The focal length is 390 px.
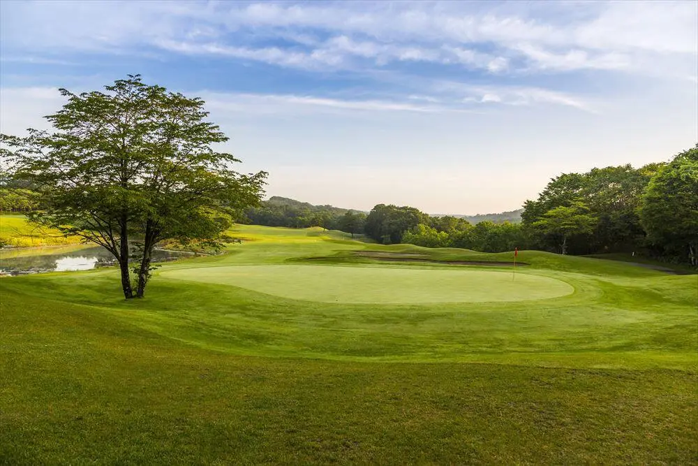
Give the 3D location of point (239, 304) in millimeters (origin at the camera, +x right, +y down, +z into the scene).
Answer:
(-5560, 3601, 19547)

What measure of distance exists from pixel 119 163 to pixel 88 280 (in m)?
10.5

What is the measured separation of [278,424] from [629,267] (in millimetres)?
42676

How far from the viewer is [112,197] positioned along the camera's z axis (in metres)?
17.4

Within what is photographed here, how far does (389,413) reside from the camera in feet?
23.0

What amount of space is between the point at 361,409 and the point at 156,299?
17.6 metres

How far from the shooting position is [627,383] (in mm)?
8555

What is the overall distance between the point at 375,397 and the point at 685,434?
5462mm

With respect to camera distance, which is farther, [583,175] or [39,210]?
[583,175]

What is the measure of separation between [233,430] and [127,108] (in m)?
19.4

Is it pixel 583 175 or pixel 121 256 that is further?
pixel 583 175

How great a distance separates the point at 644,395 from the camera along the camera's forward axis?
316 inches

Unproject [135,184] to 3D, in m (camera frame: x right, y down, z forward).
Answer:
(-11.44, -2.58, 20.67)

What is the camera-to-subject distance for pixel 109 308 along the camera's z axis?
16.5 meters

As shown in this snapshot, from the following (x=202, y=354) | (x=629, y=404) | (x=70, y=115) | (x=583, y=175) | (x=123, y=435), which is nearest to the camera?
(x=123, y=435)

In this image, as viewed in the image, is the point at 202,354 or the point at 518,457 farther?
the point at 202,354

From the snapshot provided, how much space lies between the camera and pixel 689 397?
320 inches

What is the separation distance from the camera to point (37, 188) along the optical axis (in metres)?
19.8

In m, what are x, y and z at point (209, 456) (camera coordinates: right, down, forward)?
(-2.00, 3.19, 5.53)

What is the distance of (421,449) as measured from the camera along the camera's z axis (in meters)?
5.97

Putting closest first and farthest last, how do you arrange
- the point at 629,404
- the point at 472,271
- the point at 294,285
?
the point at 629,404
the point at 294,285
the point at 472,271

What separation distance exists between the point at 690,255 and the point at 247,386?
54347mm

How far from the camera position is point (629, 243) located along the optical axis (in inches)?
2314
